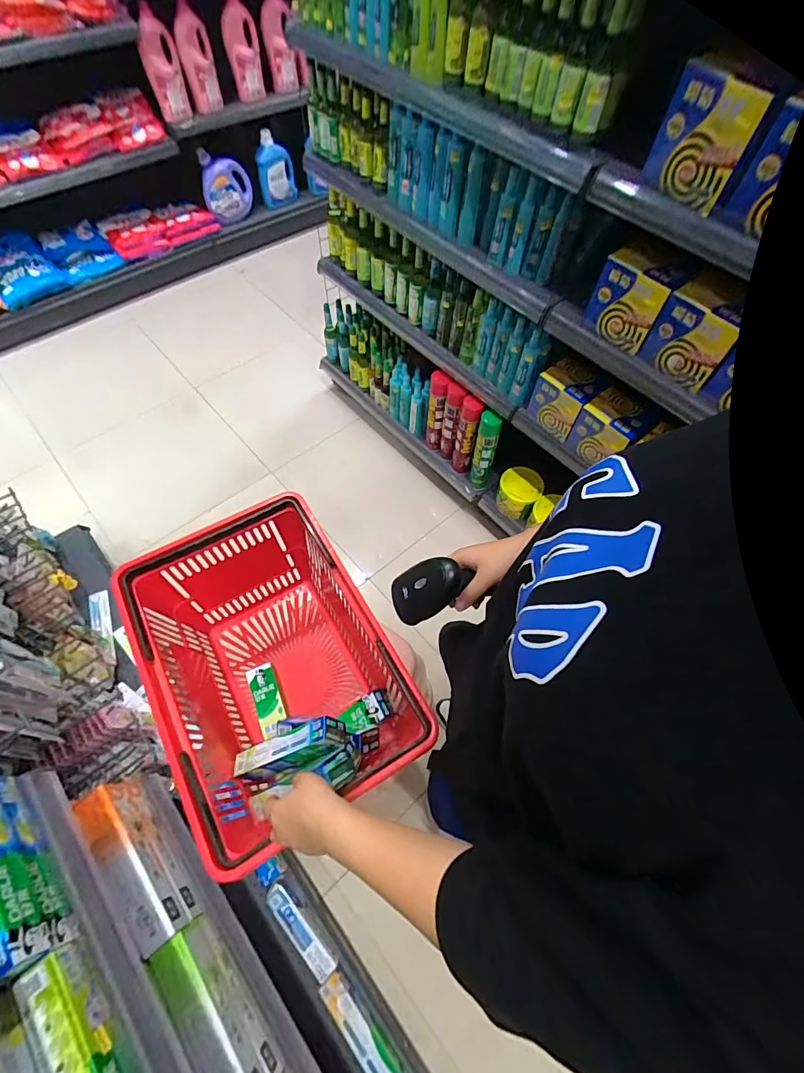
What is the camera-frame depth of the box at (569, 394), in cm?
107.9
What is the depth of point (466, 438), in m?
1.341
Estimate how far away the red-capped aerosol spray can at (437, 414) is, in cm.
140.8
